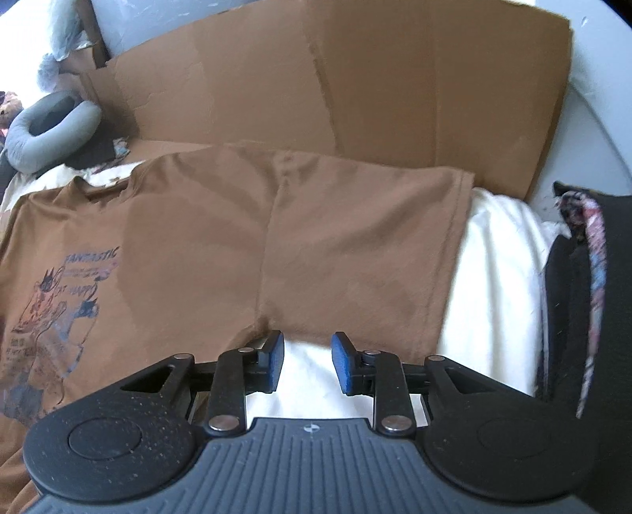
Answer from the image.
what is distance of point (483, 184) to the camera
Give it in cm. 27.4
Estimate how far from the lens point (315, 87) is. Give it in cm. 28.5
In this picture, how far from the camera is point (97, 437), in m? 0.040
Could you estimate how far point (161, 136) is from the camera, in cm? 52.1
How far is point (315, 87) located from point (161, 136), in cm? 41.1
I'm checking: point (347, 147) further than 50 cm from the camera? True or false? False.
